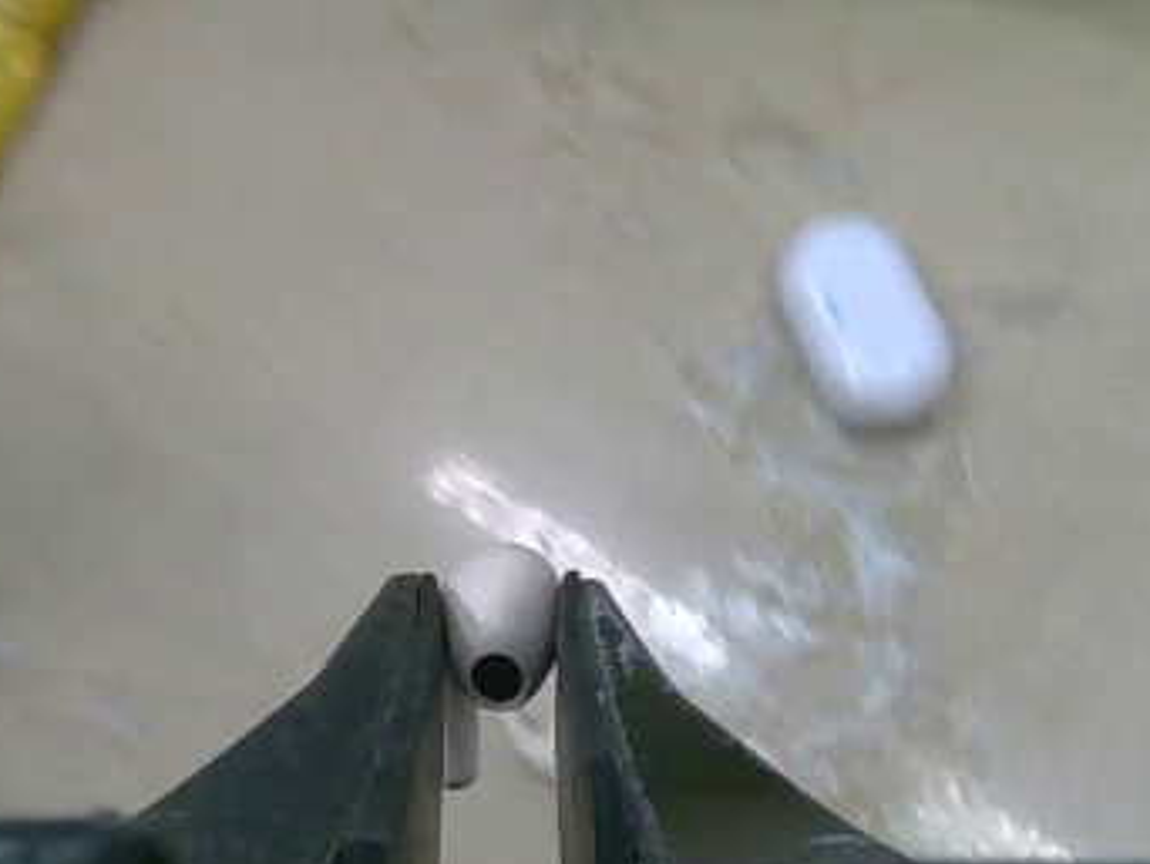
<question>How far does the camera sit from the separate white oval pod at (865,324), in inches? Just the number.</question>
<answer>14.8</answer>
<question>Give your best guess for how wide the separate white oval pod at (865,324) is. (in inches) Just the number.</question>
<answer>1.5</answer>
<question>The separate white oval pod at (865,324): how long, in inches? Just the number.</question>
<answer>2.6</answer>
